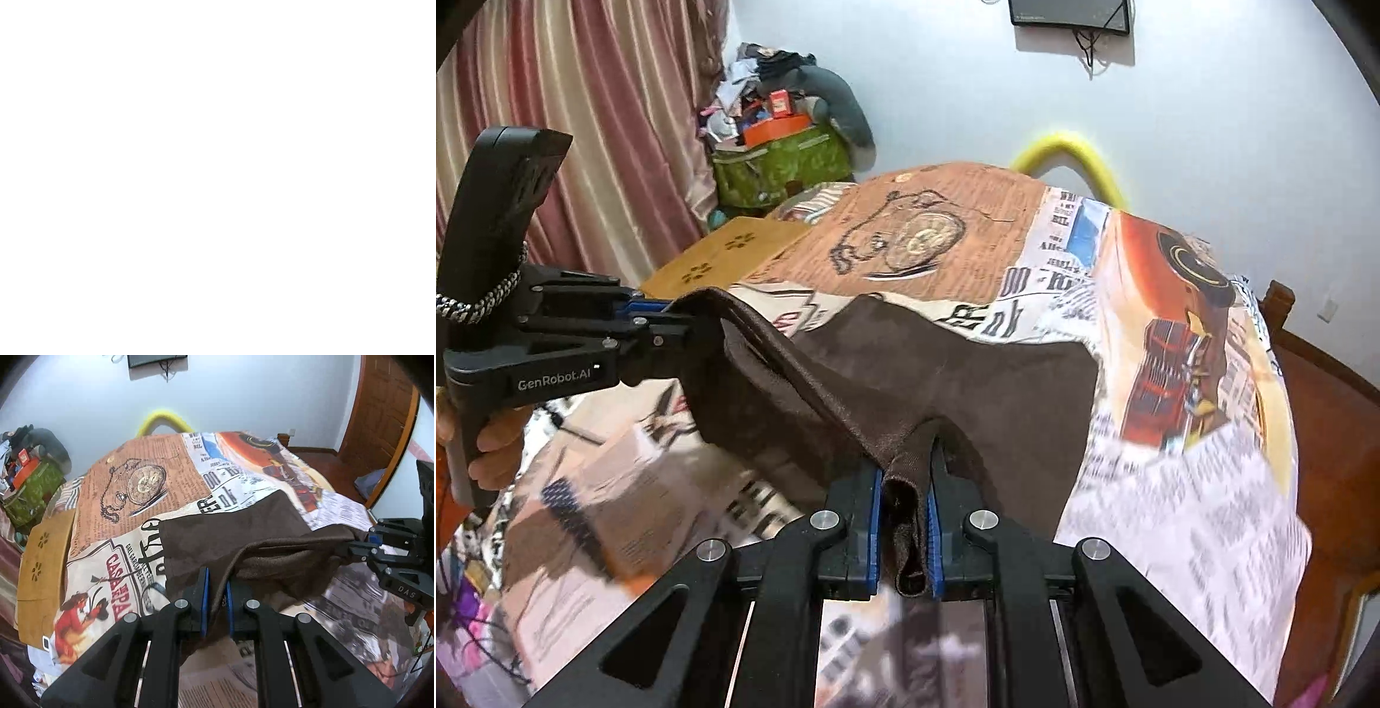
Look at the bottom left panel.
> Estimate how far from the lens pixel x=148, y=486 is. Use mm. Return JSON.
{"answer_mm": 416}
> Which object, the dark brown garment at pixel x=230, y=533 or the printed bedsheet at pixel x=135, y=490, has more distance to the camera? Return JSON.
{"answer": "printed bedsheet"}
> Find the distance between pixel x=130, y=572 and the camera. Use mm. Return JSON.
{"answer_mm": 289}
